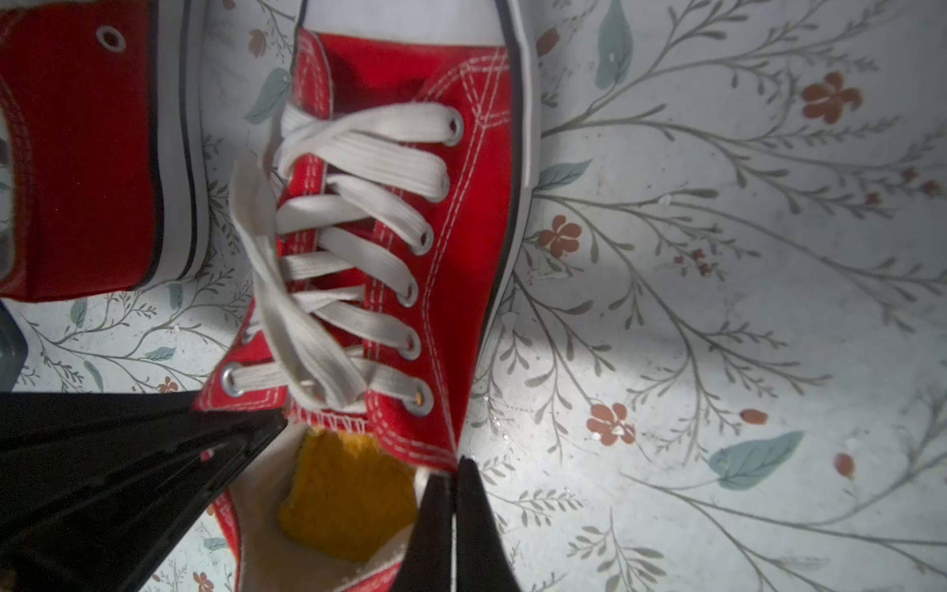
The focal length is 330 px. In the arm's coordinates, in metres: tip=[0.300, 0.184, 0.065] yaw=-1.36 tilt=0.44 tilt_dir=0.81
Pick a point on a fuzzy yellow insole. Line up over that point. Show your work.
Fuzzy yellow insole: pixel (350, 504)
Going straight down, the gripper lands at: (493, 396)
Error right in the picture ≈ -0.055 m
Error up in the picture ≈ -0.038 m
Picture right, in the arm's axes = (cos(yaw), sin(yaw)) = (cos(-1.36), sin(-1.36)) = (0.209, -0.978)
Picture up, in the arm's axes = (-sin(yaw), cos(yaw)) = (0.978, 0.209)
Move = error right * picture right + error up * picture up = -0.055 * (0.209, -0.978) + (-0.038) * (0.978, 0.209) = (-0.049, 0.046) m
New position = tip + move = (0.300, 0.184) + (-0.049, 0.046) = (0.251, 0.230) m
Length of the move = sqrt((-0.049)^2 + 0.046^2) = 0.067 m
Lined up before the move (within 0.02 m)? 0.067 >= 0.02, so no
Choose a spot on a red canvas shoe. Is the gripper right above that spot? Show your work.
Red canvas shoe: pixel (100, 64)
Going straight down, the gripper lands at: (493, 396)
Error right in the picture ≈ -0.151 m
Error up in the picture ≈ 0.130 m
Picture right, in the arm's axes = (cos(yaw), sin(yaw)) = (cos(-1.36), sin(-1.36)) = (0.209, -0.978)
Picture up, in the arm's axes = (-sin(yaw), cos(yaw)) = (0.978, 0.209)
Move = error right * picture right + error up * picture up = -0.151 * (0.209, -0.978) + 0.130 * (0.978, 0.209) = (0.096, 0.175) m
New position = tip + move = (0.300, 0.184) + (0.096, 0.175) = (0.396, 0.359) m
Length of the move = sqrt(0.096^2 + 0.175^2) = 0.200 m
Lined up (within 0.02 m)? 0.200 >= 0.02, so no
